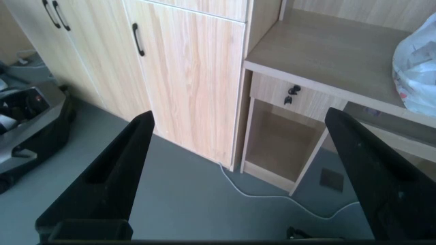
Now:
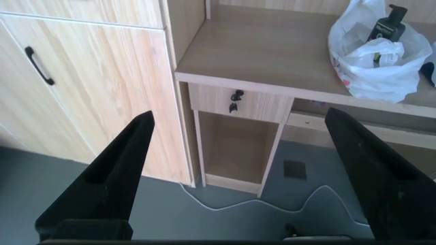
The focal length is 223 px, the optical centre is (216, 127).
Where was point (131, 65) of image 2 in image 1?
[209, 49]
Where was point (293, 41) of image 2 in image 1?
[358, 51]
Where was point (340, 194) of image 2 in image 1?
hidden
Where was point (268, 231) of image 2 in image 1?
[293, 228]
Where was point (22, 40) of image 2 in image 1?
[132, 17]
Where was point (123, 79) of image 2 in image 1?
[199, 60]
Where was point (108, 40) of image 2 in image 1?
[197, 26]
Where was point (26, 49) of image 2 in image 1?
[133, 25]
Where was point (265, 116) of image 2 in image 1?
[315, 114]
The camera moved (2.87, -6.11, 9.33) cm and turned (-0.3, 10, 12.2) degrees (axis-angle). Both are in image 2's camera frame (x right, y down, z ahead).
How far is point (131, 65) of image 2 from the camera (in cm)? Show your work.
Same point in image 1: (209, 49)
Lens distortion: small
Without the rotation = (209, 49) rotated by (0.3, -10, -12.2) degrees = (153, 53)
Shift in x = 153 − 131 = 22 px
Pixels from centre = 153 − 216 = -63 px
Depth = (focal length × move right − pixels from centre × move ahead) / shift = (223 × 2.87 − (-63) × 9.33) / 22 = (640.01 − (-587.79)) / 22 = 1227.8 / 22 = 55.8 cm
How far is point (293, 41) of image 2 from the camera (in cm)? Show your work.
Same point in image 1: (358, 51)
Lens distortion: small
Without the rotation = (358, 51) rotated by (0.3, -10, -12.2) degrees = (292, 34)
Shift in y = 34 − 41 = -7 px, too small to triangulate
Depth by eye ≈ 65.6 cm
